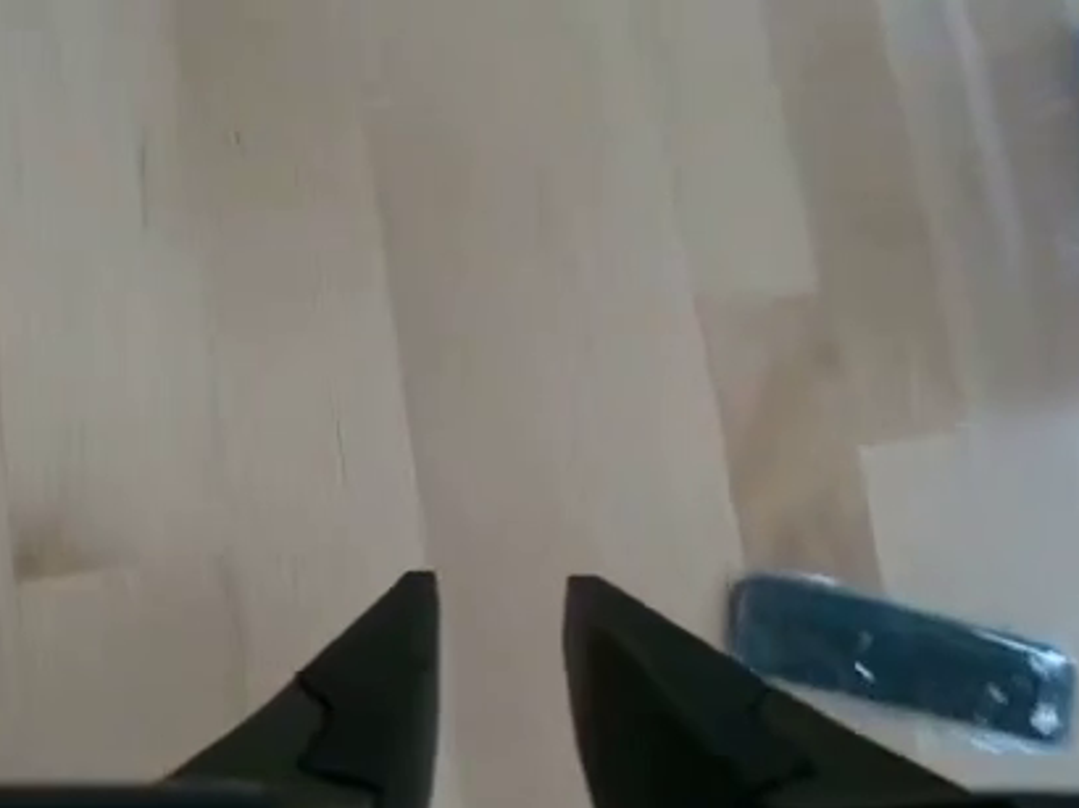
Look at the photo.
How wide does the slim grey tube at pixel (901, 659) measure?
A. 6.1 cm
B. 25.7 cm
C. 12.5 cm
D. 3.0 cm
D
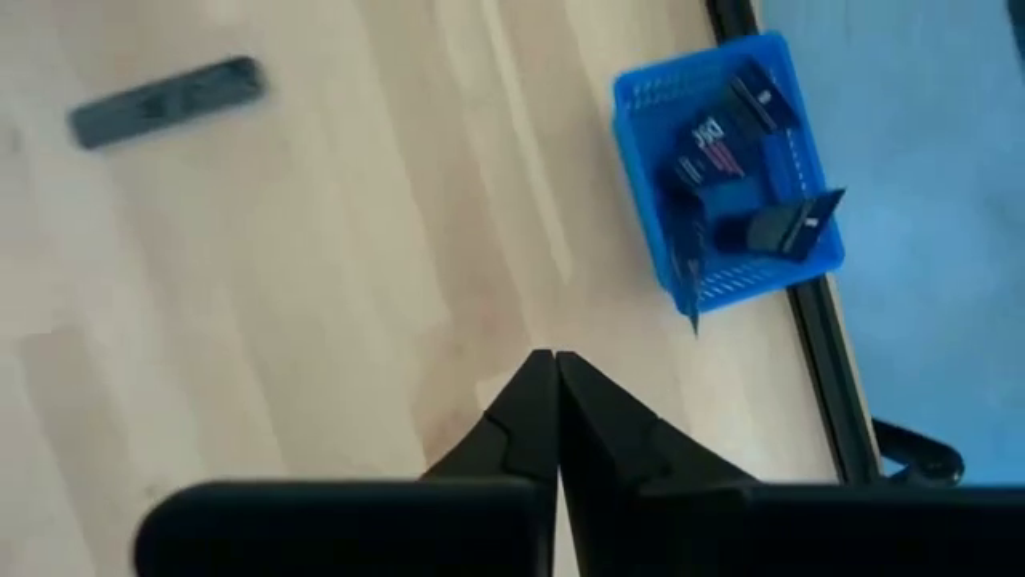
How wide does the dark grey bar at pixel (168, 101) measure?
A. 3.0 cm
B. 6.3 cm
A
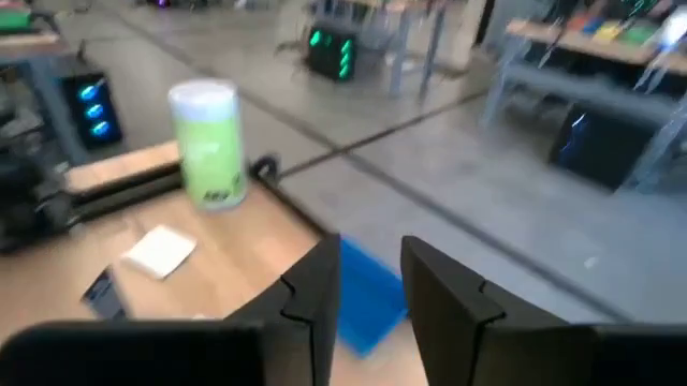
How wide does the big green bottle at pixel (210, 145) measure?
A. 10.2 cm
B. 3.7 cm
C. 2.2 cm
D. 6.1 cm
A
